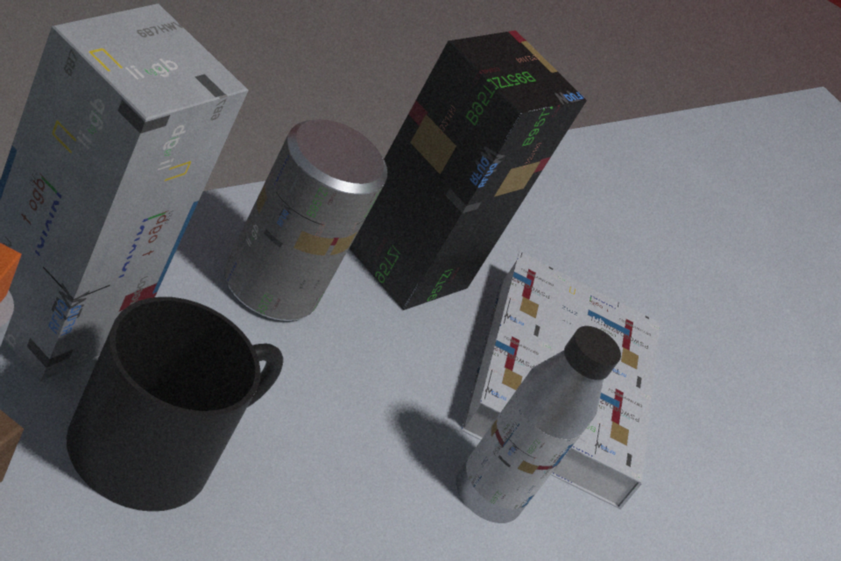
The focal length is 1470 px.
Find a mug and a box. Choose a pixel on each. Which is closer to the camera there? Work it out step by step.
Mug: pixel (150, 432), depth ≈ 75.6 cm
Box: pixel (463, 165), depth ≈ 94.5 cm
Depths: 75.6 < 94.5
Answer: mug
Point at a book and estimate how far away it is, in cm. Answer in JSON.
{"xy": [542, 331], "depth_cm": 101.5}
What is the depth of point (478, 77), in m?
0.921
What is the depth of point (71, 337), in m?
0.819
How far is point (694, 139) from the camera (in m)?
1.372
